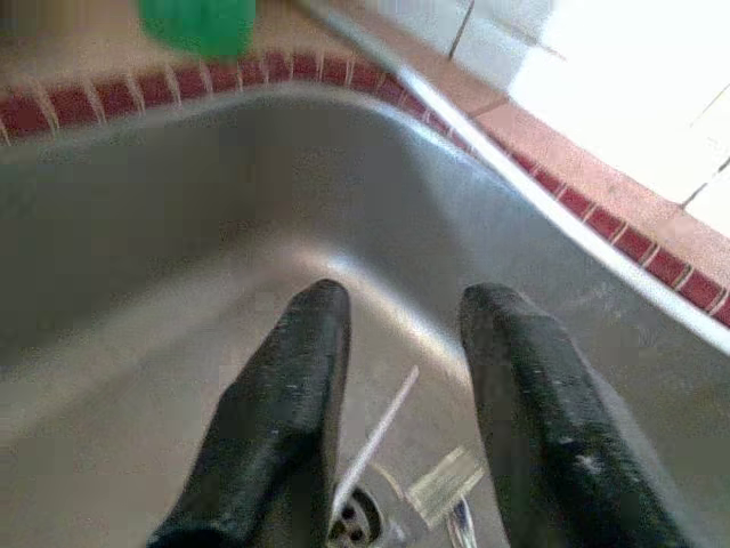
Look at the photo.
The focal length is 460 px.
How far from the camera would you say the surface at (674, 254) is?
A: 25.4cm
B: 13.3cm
A
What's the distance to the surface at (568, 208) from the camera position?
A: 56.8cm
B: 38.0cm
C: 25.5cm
C
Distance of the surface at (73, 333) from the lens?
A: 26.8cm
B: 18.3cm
A
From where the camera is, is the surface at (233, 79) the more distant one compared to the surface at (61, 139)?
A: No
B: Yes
B
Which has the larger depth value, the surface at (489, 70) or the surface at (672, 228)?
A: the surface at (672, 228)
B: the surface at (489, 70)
B
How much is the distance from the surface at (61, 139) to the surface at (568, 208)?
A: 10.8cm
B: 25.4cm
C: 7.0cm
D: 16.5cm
B
